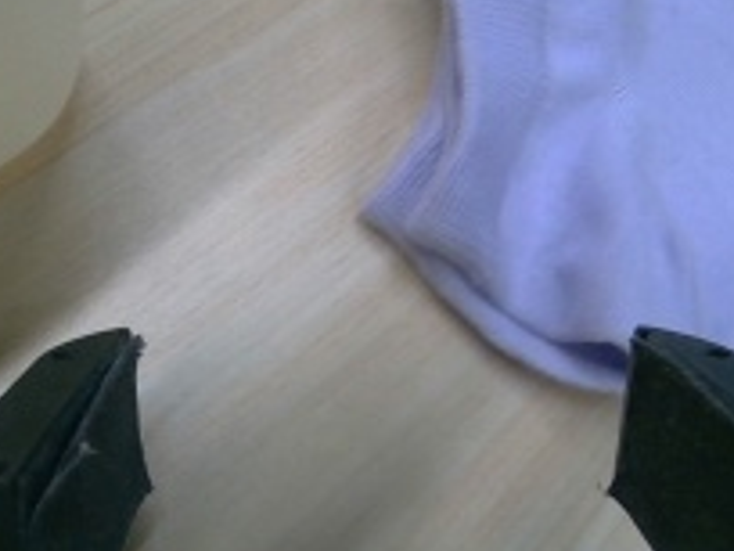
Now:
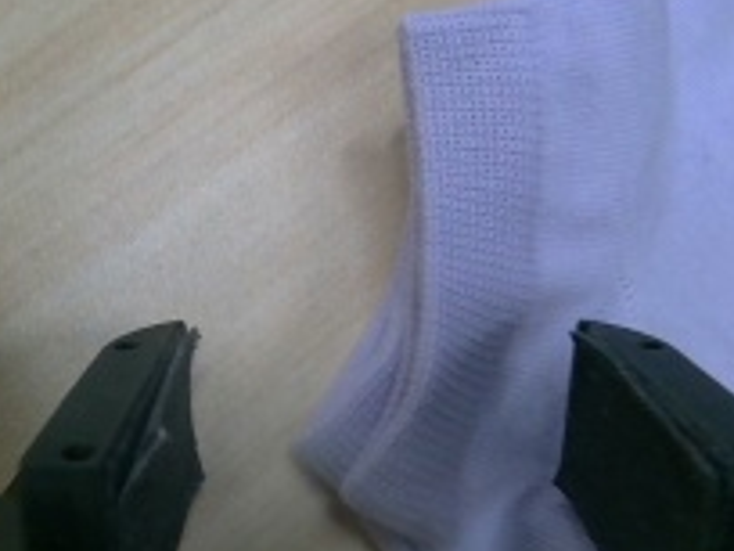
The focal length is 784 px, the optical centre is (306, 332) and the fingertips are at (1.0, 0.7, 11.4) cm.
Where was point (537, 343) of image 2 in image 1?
[553, 131]
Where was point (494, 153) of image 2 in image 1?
out of view
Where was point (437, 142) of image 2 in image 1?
out of view
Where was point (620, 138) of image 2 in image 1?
out of view
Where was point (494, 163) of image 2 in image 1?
out of view
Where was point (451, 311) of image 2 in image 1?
[486, 91]
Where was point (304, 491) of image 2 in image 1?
[370, 250]
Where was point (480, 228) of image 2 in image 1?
[503, 30]
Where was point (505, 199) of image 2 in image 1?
[520, 8]
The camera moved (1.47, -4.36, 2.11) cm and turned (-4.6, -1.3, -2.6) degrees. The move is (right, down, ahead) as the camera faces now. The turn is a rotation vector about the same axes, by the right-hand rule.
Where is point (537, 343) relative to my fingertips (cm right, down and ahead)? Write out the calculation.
Match in image 1: (553, 131)
Lens distortion: small
Without the rotation = (553, 131) rotated by (4.6, 1.3, 2.6) degrees = (590, 73)
Parallax in y = 73 - 343 = -270 px
Pixels from centre = 73 - 332 = -259 px
Depth = (focal length · move down - pixels from centre · move ahead) / parallax = (784 · (-4.36) - (-259) · 2.11) / (-270) = (-3418.24 - (-546.49)) / (-270) = -2871.75 / (-270) = 10.6 cm
Right of the camera = (x - centre x) · depth / focal length = (537 - 306) · 10.6 / 784 = 3.1 cm
Down from the camera = (y - centre y) · depth / focal length = (343 - 332) · 10.6 / 784 = 0.1 cm
From the fingertips = (right, down, depth) - fingertips = (3.1, 0.1, 10.6) - (1.0, 0.7, 11.4) = (2.1, -0.6, -0.8) cm
Would the fingertips close on that exact spot? maybe
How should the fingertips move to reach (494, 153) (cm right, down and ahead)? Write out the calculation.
Match in image 1: out of view, so can't triangulate
Depth by eye ≈ 9.7 cm
Right of the camera = (x - centre x) · depth / focal length = (494 - 306) · 9.7 / 784 = 2.3 cm
Down from the camera = (y - centre y) · depth / focal length = (153 - 332) · 9.7 / 784 = -2.2 cm
From the fingertips = (right, down, depth) - fingertips = (2.3, -2.2, 9.7) - (1.0, 0.7, 11.4) = (1.3, -2.9, -1.7) cm
Would the fingertips close on that exact spot? no
